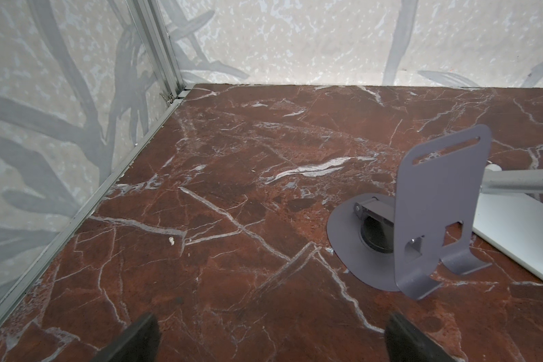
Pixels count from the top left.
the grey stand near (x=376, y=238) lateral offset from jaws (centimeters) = 8.7 to the right
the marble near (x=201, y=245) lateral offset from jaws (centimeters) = 5.9 to the left
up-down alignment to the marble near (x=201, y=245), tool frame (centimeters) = 3.8 down
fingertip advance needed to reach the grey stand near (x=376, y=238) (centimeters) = 9.0
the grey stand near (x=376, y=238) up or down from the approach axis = down
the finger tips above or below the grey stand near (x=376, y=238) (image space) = below
